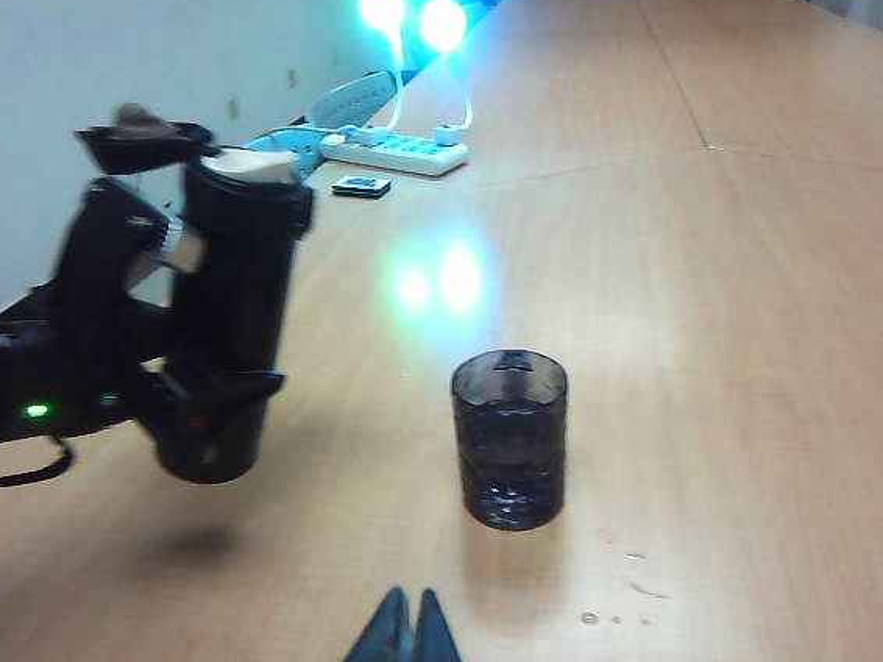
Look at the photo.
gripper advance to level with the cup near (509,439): 11 in.
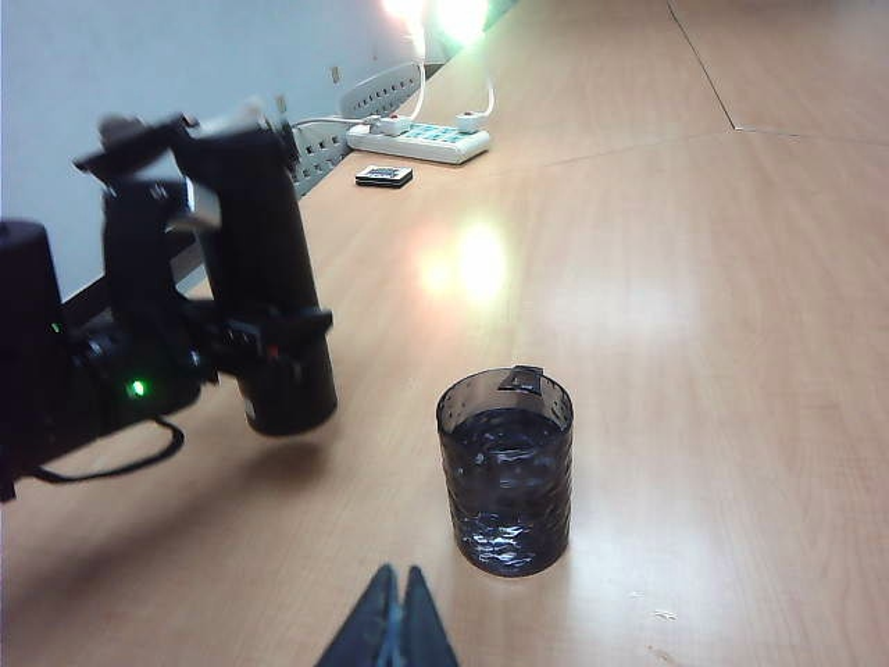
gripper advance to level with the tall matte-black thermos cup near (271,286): 11 in.
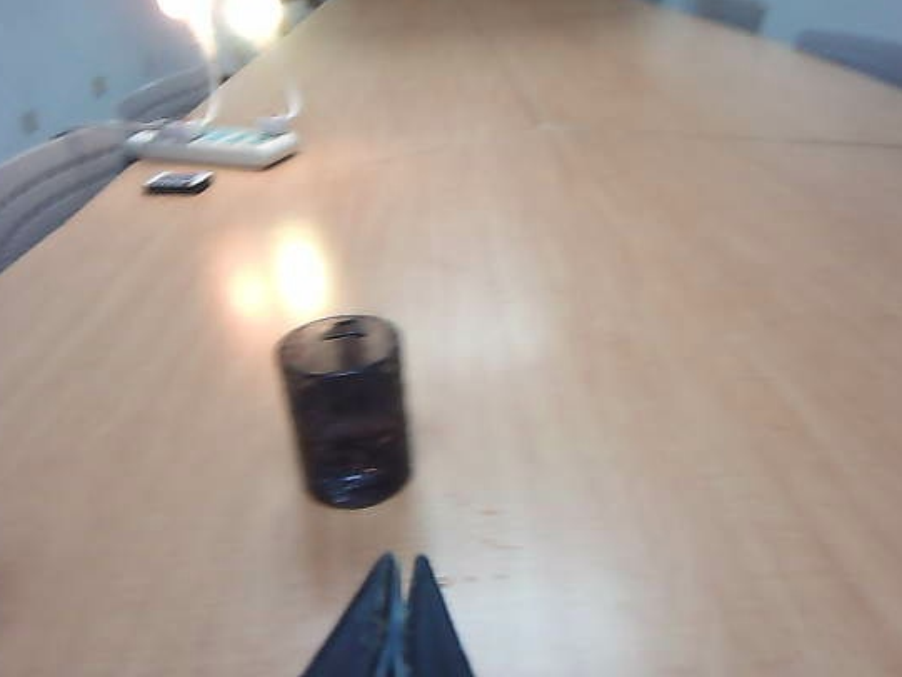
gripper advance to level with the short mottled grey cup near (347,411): 11 in.
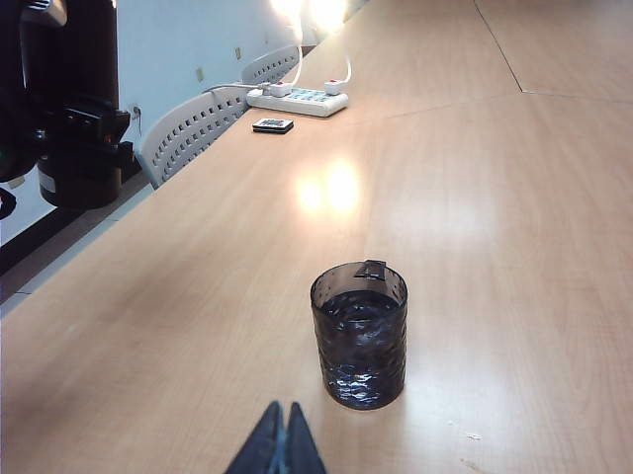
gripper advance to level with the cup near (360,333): 7 in.
